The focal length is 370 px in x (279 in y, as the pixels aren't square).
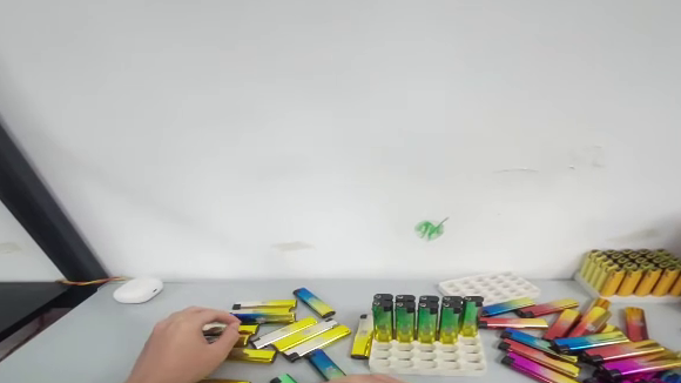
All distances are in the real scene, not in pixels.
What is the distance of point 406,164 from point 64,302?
0.544 m

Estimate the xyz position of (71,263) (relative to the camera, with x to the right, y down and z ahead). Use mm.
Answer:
(-382, 140, 559)

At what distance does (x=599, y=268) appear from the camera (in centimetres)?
43.9

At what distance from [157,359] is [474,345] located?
30.7cm

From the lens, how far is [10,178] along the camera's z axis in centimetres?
51.0

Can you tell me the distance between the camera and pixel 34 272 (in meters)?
0.615

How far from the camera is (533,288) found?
0.457 meters

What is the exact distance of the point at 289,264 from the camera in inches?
22.08

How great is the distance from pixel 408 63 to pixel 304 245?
315 mm

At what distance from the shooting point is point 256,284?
1.846 feet

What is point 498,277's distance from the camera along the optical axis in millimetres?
498

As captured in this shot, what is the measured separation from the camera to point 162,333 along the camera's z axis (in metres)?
0.332

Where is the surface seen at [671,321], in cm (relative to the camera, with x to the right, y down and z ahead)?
(39.8, 19.7, 37.6)

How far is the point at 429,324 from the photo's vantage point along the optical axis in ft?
1.182

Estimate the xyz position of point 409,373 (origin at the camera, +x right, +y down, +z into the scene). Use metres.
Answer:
(0.067, 0.233, 0.319)

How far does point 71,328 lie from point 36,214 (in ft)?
0.666

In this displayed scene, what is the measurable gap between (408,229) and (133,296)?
0.391 meters
